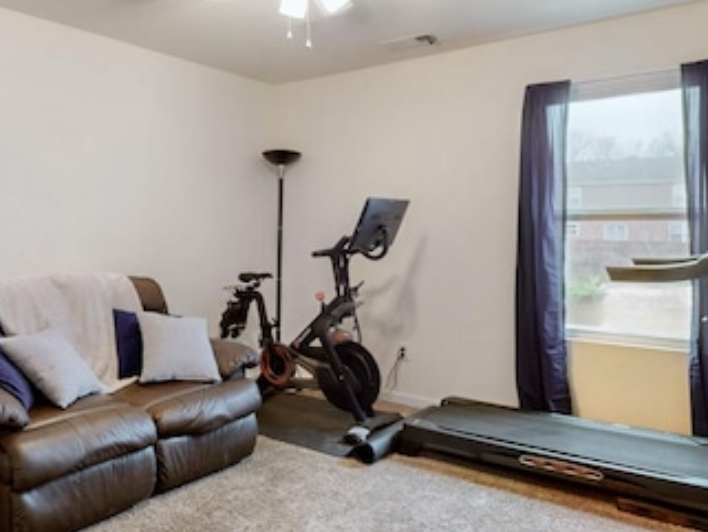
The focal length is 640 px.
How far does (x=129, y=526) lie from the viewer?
103 inches

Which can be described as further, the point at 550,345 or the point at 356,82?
the point at 356,82

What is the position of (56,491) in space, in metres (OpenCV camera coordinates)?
(-1.17, 0.89, 2.38)

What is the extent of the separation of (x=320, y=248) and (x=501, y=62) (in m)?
1.89

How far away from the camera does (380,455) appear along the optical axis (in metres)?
3.61

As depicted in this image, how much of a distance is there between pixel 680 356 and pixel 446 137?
1890 millimetres

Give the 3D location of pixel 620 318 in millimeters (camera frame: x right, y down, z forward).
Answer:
(1528, 302, 4267)

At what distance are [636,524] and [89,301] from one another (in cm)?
279

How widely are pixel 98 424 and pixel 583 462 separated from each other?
2.24 m

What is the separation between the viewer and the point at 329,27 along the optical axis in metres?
3.90

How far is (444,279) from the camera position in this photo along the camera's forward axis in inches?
185

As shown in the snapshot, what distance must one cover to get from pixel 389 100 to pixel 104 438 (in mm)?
3273

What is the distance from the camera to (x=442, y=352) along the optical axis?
472 cm

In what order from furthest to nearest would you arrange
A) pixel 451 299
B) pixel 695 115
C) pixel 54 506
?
pixel 451 299, pixel 695 115, pixel 54 506

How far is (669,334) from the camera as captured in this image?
13.6ft

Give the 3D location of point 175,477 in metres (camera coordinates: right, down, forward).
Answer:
(-0.84, 0.99, 2.94)

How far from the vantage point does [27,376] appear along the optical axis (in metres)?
2.72

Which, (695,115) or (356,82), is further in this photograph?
(356,82)

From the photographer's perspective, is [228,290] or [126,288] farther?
[228,290]

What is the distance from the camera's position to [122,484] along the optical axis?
104 inches

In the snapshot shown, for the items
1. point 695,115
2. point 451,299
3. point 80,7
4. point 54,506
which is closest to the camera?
point 54,506

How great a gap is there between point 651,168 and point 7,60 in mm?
3751

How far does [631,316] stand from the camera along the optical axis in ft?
13.9
